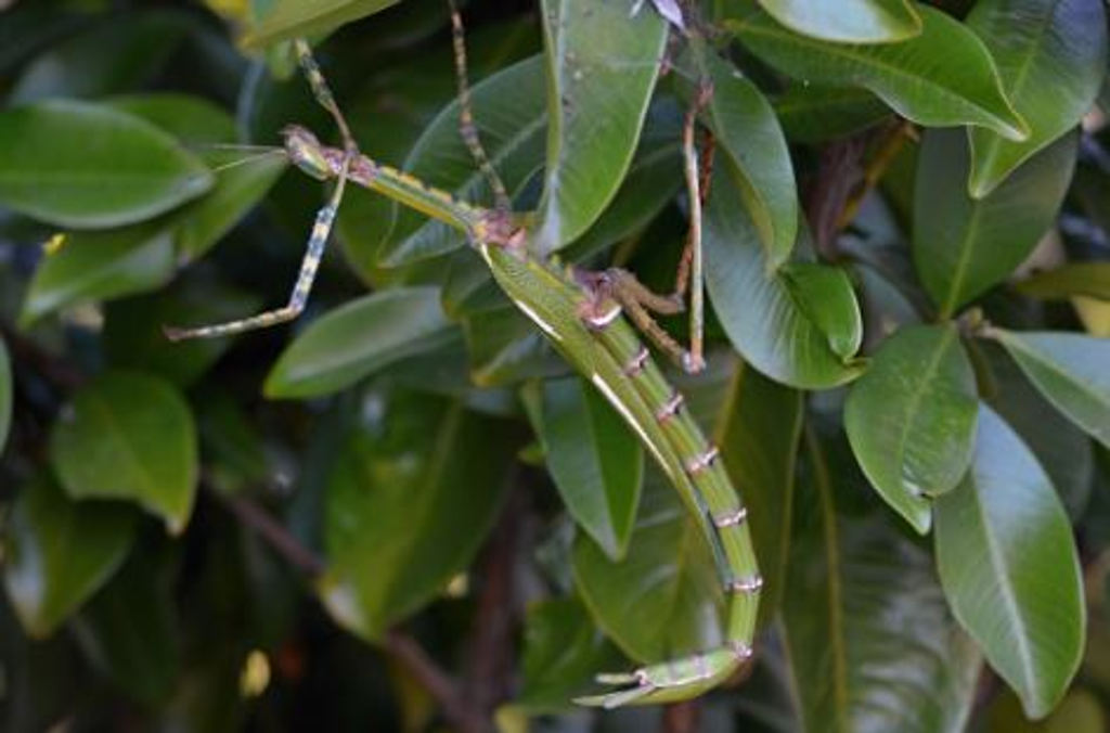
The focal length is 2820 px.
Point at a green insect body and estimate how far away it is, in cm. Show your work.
Location: (583, 347)
Endpoints: (299, 41), (754, 619)
Apparent span = √((754 − 299)² + (619 − 41)²) = 736 px
Real span ≈ 14.0 cm
Depth = focal length × real span ÷ apparent span = 2820 × 14.0 ÷ 736 = 53.6 cm
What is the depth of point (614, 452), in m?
0.58
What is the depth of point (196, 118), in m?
0.69
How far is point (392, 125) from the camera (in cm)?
66.6
